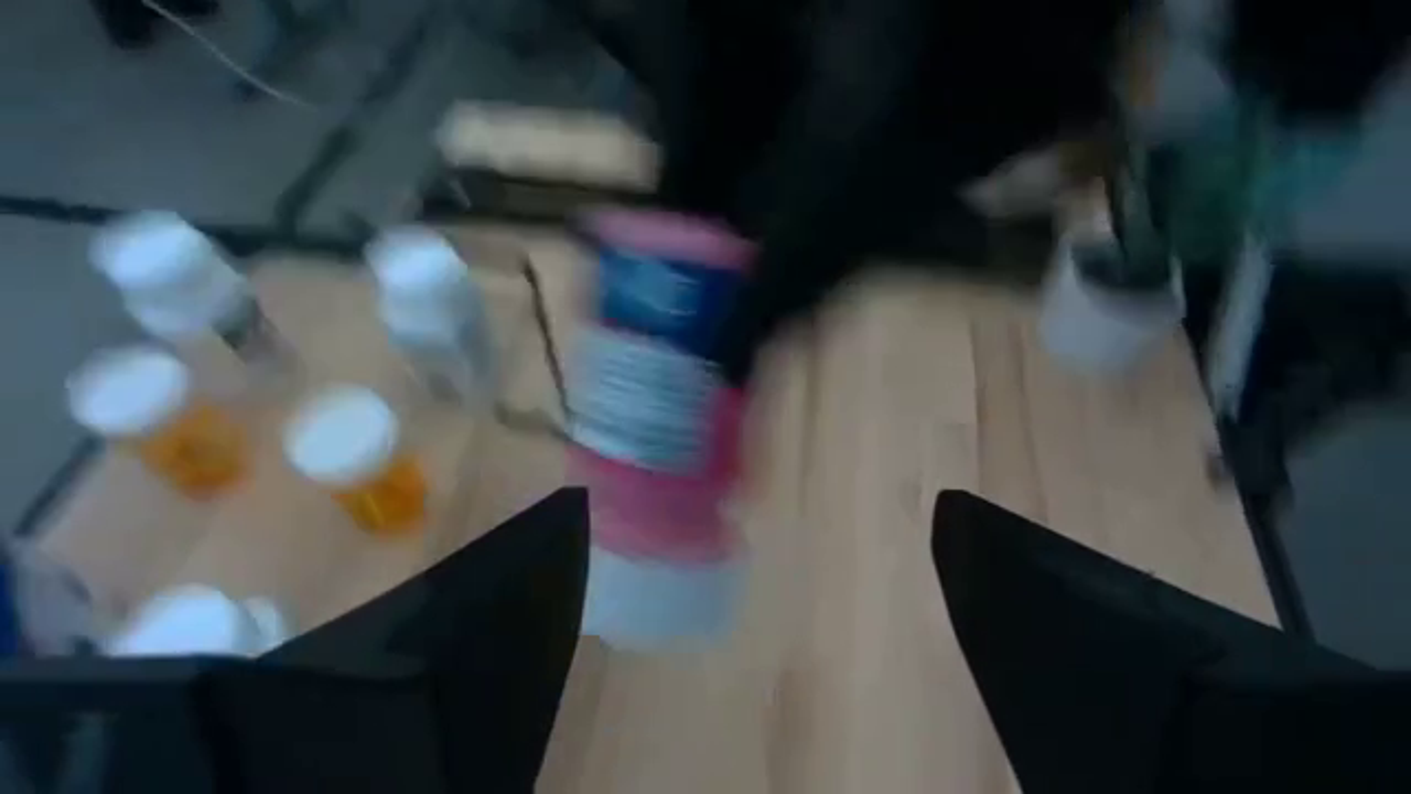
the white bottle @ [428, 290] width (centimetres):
5.0
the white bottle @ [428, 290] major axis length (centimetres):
10.3
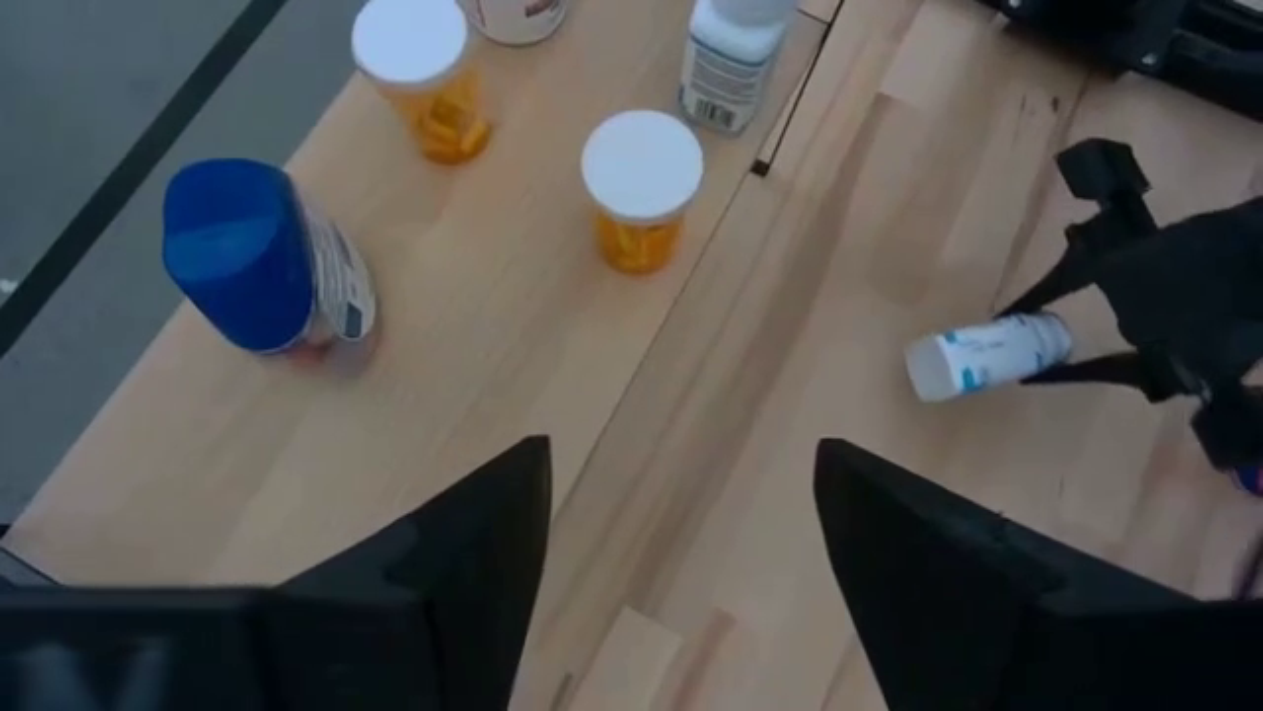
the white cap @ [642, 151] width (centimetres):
4.4
